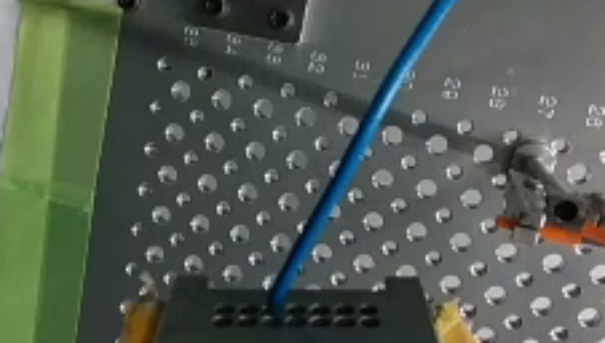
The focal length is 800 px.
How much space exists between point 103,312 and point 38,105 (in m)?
0.11

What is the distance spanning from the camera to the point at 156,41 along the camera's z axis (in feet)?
1.23

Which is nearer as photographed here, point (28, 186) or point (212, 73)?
point (212, 73)

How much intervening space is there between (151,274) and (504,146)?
0.18 metres

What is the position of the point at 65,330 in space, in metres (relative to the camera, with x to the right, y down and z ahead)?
(-0.120, 0.080, 0.401)

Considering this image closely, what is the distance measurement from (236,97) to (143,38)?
52mm

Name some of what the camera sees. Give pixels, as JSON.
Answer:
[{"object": "blue cable", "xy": [384, 103]}, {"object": "orange-tipped clip", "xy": [579, 221]}, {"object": "connector", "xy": [290, 322]}]

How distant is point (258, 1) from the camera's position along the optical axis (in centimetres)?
35.8

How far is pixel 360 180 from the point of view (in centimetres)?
36.5

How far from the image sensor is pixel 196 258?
38.3cm

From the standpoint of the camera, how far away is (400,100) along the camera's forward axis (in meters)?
0.36

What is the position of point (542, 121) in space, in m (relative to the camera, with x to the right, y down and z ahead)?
(0.102, -0.021, 0.348)

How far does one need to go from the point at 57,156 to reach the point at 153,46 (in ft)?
0.24

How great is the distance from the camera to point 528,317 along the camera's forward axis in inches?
14.10

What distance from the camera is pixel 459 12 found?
0.35 meters

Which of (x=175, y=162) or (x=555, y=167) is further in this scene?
(x=175, y=162)

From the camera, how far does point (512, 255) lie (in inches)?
14.05

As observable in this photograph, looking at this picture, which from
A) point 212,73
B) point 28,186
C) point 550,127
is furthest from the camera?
point 28,186
